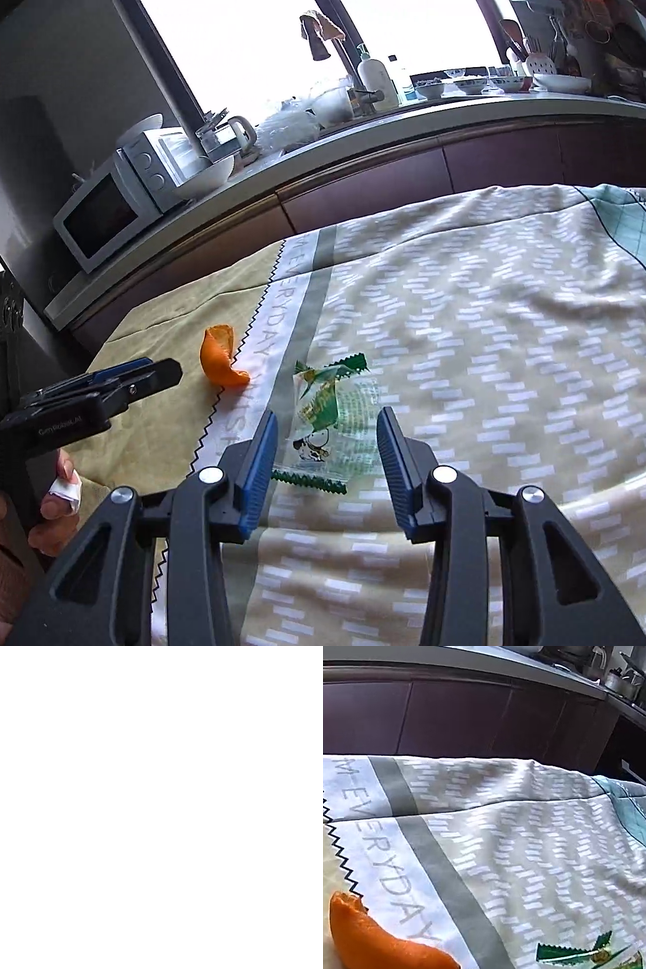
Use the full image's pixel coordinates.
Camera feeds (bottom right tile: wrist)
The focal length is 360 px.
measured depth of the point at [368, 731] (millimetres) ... 591
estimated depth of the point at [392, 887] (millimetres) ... 203
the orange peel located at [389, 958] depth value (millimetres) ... 138
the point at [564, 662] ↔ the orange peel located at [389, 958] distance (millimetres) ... 1851
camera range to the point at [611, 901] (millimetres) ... 284
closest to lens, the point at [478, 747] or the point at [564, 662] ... point at [478, 747]
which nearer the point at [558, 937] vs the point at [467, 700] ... point at [558, 937]
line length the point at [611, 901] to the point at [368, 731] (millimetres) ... 477
